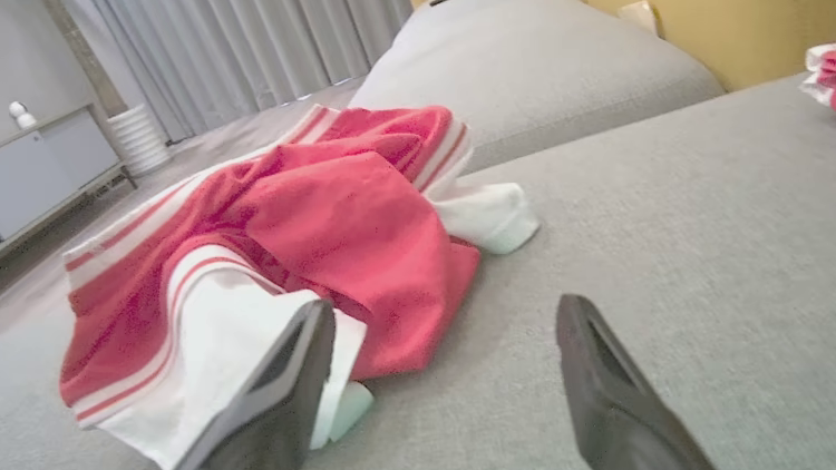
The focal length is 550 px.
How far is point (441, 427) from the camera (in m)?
0.224
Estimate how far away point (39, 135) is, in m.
2.511
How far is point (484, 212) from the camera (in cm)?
30.7
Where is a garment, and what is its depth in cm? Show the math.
Pixel: (334, 217)
Edges: (81, 422), (456, 180)
Apparent size = sqrt((456 - 81)**2 + (422 - 180)**2) = 446 px
True size ~ 22.1 cm
Distance from the camera = focal length * true size / apparent size = 550 * 22.1 / 446 = 27.3 cm
